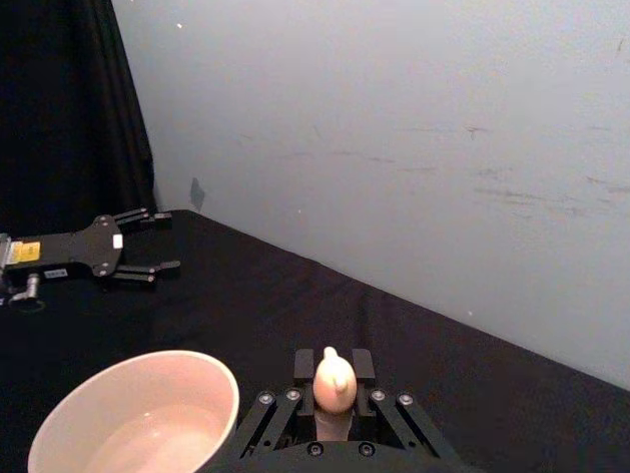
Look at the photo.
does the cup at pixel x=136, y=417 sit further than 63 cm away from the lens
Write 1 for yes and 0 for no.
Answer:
0
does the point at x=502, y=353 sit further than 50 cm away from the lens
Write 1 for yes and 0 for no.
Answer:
0
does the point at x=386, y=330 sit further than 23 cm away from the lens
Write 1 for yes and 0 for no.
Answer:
1
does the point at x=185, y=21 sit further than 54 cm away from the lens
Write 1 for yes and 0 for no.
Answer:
1
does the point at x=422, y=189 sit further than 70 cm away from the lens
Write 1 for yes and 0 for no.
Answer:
0
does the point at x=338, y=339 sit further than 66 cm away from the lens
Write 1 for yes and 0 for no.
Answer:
0
